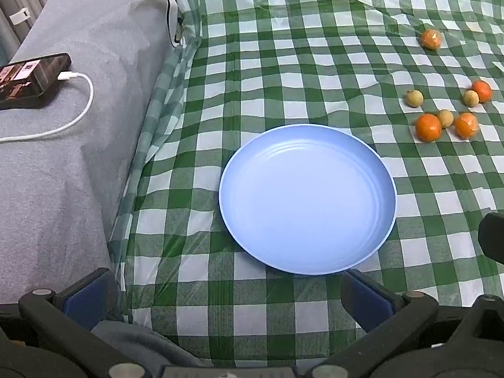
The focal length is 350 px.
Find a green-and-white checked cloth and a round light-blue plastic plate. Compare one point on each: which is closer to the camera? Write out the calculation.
Green-and-white checked cloth: pixel (287, 17), depth ≈ 59.5 cm
Round light-blue plastic plate: pixel (308, 199), depth ≈ 38.7 cm
Comparison: 38.7 < 59.5
Answer: round light-blue plastic plate
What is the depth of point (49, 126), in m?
0.304
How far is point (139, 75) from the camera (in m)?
0.444
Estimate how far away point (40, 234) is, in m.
0.265
